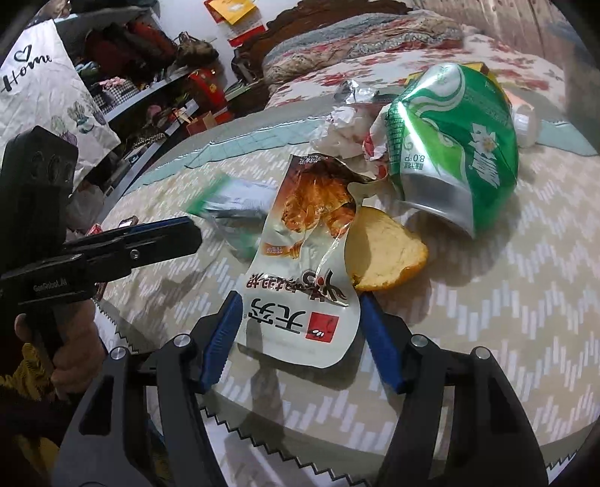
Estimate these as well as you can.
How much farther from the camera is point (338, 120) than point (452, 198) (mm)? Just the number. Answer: 86
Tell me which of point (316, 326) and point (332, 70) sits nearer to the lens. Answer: point (316, 326)
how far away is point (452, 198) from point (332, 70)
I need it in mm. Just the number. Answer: 1156
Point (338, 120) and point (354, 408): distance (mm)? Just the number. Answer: 207
